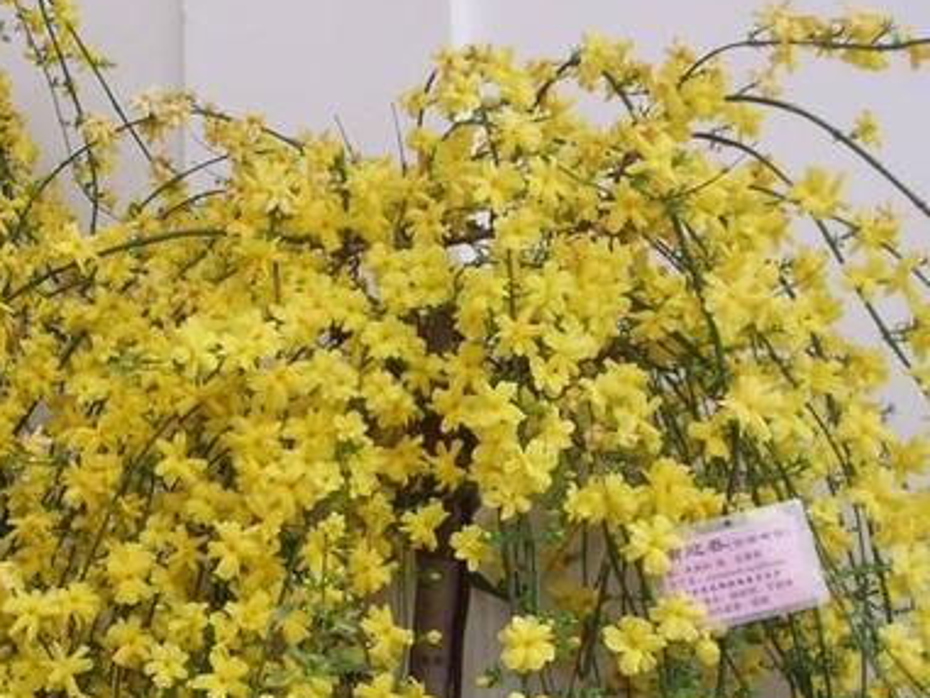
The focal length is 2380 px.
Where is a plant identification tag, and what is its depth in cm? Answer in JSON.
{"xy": [750, 564], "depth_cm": 134.0}
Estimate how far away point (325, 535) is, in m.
1.395
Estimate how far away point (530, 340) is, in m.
1.360
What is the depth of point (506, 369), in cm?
142.3
